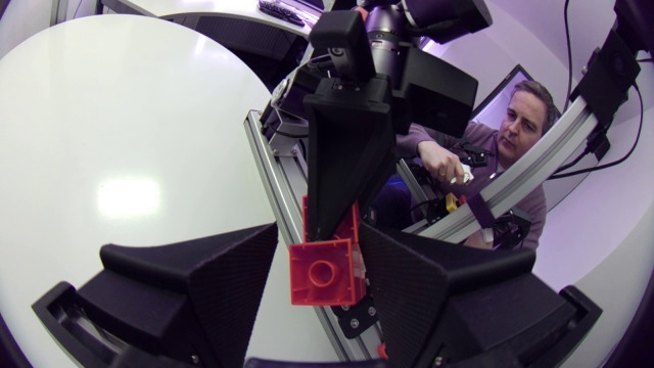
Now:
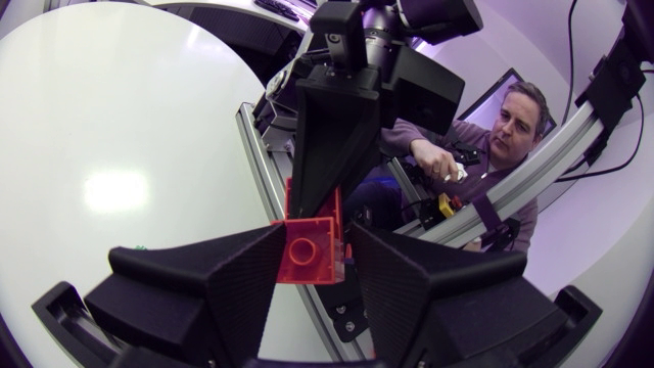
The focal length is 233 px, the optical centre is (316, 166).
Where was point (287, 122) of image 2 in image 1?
[293, 128]
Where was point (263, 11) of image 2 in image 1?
[268, 18]
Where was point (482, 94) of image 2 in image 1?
[492, 91]
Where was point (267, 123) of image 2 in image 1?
[273, 129]
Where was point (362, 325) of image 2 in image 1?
[367, 322]
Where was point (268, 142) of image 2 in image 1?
[275, 148]
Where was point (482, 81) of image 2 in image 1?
[491, 79]
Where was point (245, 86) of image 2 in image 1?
[253, 93]
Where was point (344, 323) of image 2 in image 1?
[349, 320]
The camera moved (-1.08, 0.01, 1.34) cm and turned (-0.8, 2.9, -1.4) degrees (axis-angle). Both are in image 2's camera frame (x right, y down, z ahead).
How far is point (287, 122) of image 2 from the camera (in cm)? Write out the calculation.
Same point in image 1: (293, 128)
Lens distortion: small
Without the rotation = (293, 128) rotated by (0.8, -2.9, 1.4) degrees = (282, 124)
Disparity in x = 282 - 287 = -5 px, too small to triangulate
Depth ≈ 36.3 cm
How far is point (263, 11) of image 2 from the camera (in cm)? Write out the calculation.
Same point in image 1: (268, 18)
Lens distortion: too large to triangulate
Depth ≈ 105.1 cm
